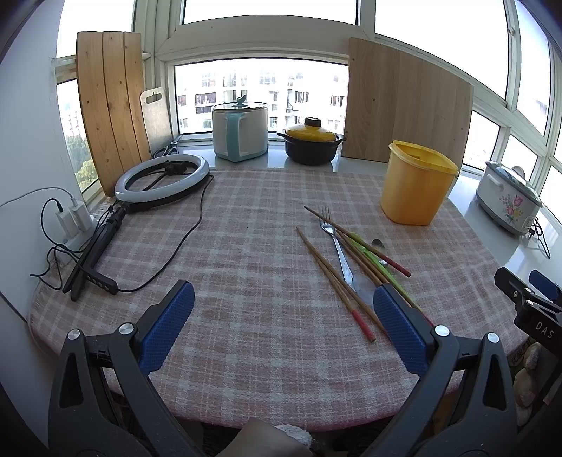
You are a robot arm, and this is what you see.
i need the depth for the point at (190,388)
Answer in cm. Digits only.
16.0

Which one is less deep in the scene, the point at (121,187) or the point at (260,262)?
point at (260,262)

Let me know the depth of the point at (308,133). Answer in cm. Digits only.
54.4

